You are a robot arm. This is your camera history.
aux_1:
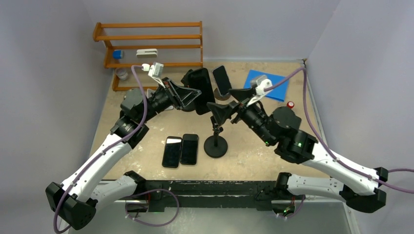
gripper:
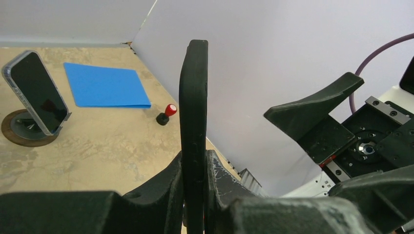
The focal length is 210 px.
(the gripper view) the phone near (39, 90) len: 14.4 centimetres
